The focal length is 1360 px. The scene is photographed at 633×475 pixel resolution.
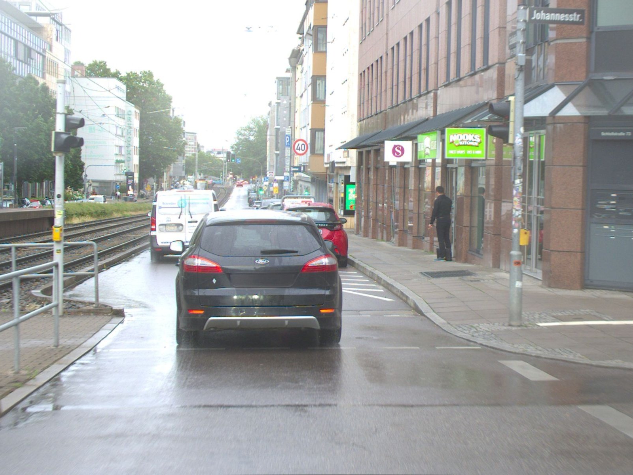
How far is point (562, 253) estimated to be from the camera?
69.7ft

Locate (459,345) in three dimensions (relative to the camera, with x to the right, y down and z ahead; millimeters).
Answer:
(1577, 1181, 14923)

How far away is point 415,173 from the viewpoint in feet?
138

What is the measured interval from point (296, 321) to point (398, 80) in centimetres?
3447

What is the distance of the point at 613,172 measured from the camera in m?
20.7

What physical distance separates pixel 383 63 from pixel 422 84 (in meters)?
12.8

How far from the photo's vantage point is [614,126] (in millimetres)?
20618

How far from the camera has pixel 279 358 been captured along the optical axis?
13.6 meters

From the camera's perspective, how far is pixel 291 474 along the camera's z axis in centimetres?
781

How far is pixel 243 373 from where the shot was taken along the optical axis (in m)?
12.3

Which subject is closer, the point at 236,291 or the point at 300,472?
the point at 300,472

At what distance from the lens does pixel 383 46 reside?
52.7m

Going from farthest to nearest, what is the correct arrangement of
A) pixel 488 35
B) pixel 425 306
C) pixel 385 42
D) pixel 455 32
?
pixel 385 42, pixel 455 32, pixel 488 35, pixel 425 306

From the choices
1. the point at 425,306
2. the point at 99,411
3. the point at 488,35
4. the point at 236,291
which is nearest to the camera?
the point at 99,411

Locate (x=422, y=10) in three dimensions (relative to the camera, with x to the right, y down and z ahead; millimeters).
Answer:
(3164, -6736, 40410)

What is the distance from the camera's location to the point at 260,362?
526 inches

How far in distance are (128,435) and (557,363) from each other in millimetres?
5252

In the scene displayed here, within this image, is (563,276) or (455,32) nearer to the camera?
(563,276)

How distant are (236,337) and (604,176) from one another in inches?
355

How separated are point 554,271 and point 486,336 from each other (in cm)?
692

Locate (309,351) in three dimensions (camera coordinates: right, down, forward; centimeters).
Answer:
(-7, 116, 1390)

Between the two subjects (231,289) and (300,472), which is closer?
(300,472)

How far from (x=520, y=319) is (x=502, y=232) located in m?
9.37
